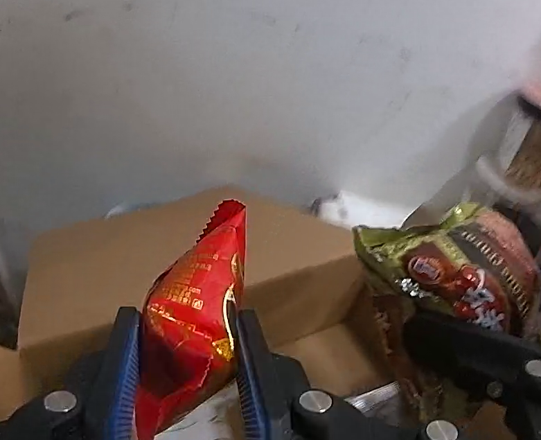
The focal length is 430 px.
Q: So how far away from us is the spot at (36, 9) in this picture, in cm? Answer in a sentence.
A: Measured from the camera, the spot at (36, 9) is 37.9 cm away.
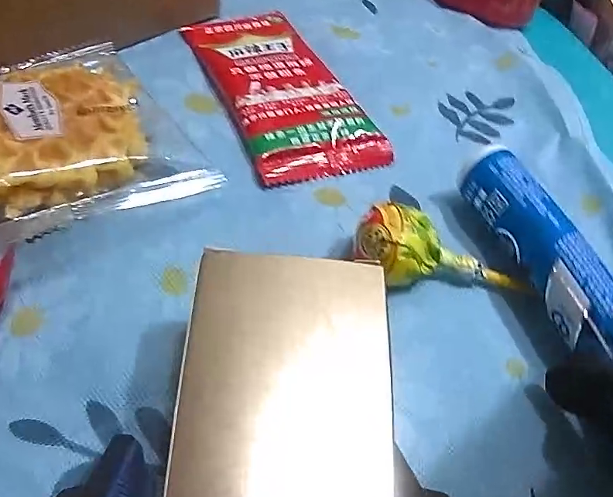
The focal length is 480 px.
Q: So how far away from us is the spot at (70, 213) in this picture, in cm? Answer in a sentence.
A: Measured from the camera, the spot at (70, 213) is 14.3 cm away.
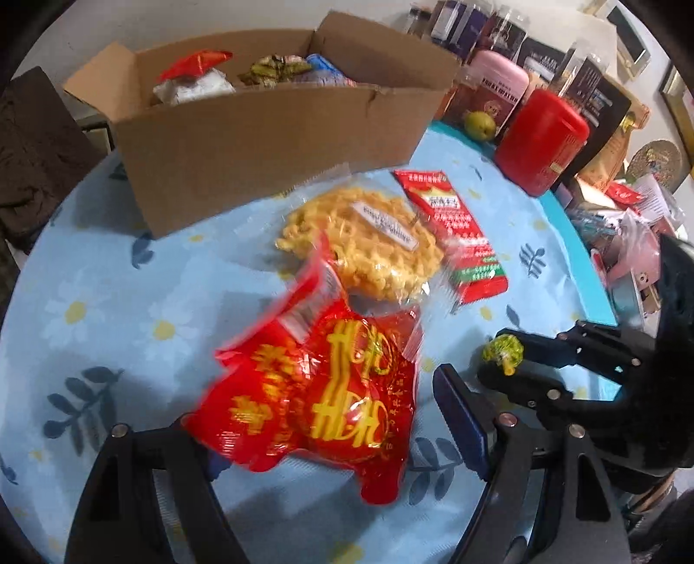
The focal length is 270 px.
Q: So how far away from us is the spot at (168, 352) in this picture, in cm? Answer in a sentence.
A: Measured from the camera, the spot at (168, 352) is 10.5 cm away.
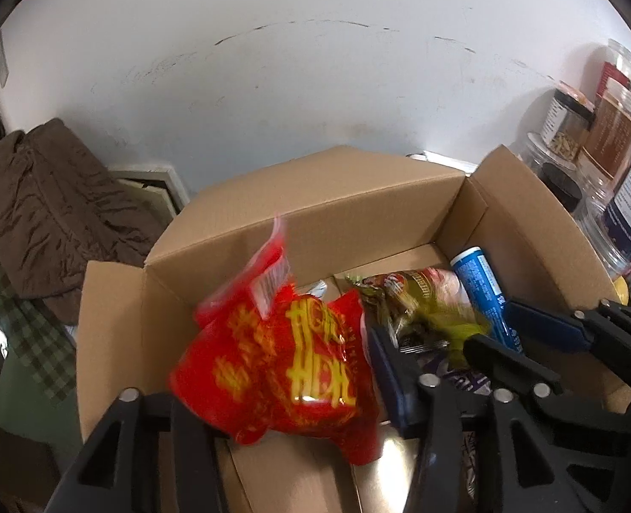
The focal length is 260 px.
Q: So how far away from us is the spot at (387, 280) in this picture, in cm? Answer in a sentence.
A: Measured from the camera, the spot at (387, 280) is 16.3 cm away.
